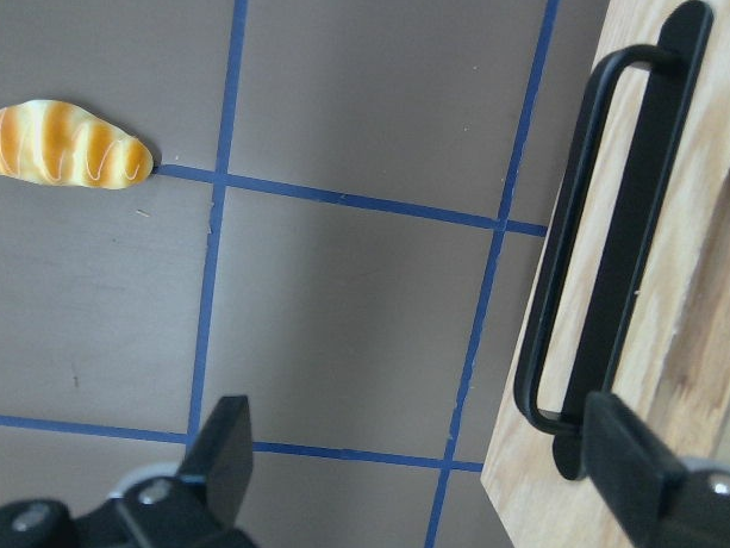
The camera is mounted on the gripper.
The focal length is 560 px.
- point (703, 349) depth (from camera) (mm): 234
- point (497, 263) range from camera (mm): 481
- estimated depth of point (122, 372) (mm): 480
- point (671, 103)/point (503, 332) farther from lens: point (503, 332)
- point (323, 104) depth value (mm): 437
